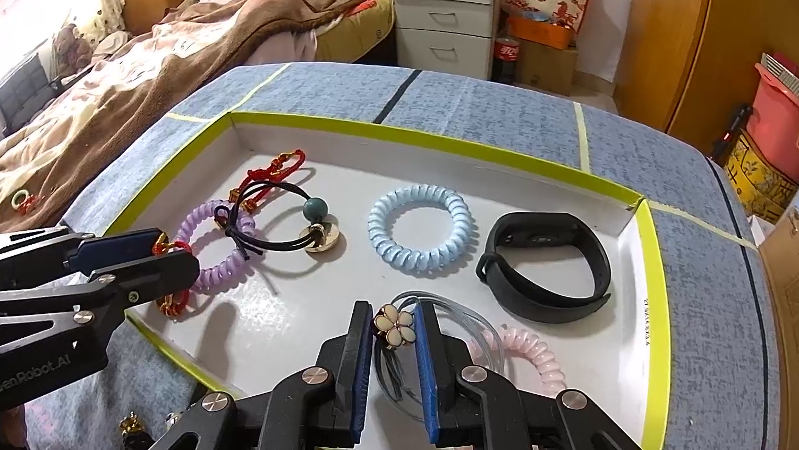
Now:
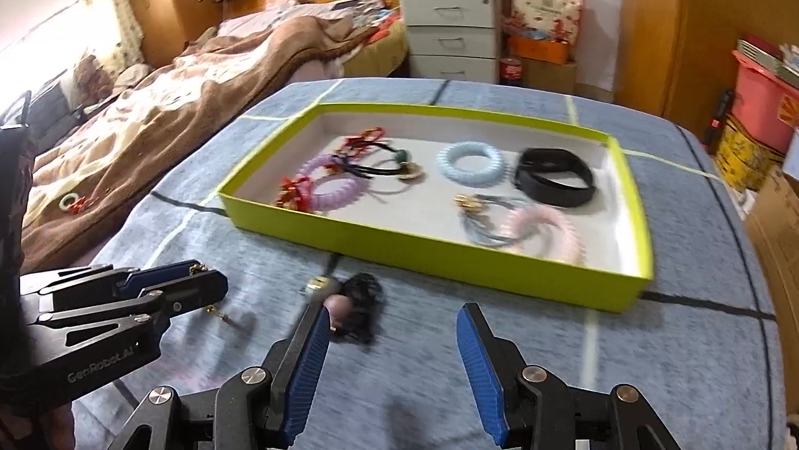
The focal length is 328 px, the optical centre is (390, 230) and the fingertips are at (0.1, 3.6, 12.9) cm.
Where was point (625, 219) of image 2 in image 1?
[640, 339]
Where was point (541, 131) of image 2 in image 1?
[537, 177]
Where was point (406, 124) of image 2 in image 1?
[340, 147]
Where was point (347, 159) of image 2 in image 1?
[237, 211]
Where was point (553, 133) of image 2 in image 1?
[555, 183]
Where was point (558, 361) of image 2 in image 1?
out of view
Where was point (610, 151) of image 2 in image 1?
[636, 218]
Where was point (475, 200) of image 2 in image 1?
[405, 316]
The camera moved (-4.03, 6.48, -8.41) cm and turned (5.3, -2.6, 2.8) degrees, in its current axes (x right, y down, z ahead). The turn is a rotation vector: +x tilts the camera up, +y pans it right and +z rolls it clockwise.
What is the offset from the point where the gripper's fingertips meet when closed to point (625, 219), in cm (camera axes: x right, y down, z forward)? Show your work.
Same point in image 1: (640, 339)
Lens distortion: too large to triangulate
Depth ≈ 17.2 cm
Right of the camera ≈ 15.1 cm
Down from the camera ≈ -0.7 cm
From the fingertips = (right, down, depth) − fingertips = (15.1, -0.7, 17.2) − (0.1, 3.6, 12.9) = (15.0, -4.3, 4.3) cm
Between the fingers? no
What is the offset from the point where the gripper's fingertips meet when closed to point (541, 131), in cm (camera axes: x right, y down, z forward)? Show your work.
Same point in image 1: (537, 177)
Lens distortion: too large to triangulate
Depth ≈ 24.0 cm
Right of the camera ≈ 12.4 cm
Down from the camera ≈ -8.2 cm
From the fingertips = (right, down, depth) − fingertips = (12.4, -8.2, 24.0) − (0.1, 3.6, 12.9) = (12.3, -11.8, 11.1) cm
Between the fingers? no
